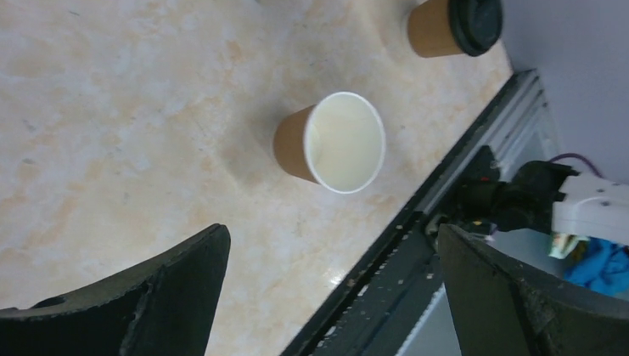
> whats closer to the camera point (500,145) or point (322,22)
Point (322,22).
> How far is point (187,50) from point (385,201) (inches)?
11.4 inches.
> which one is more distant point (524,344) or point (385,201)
Point (385,201).
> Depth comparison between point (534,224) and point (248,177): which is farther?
Point (534,224).
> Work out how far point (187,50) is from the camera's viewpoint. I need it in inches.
13.1 inches.
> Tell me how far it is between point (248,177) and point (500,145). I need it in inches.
18.2 inches.
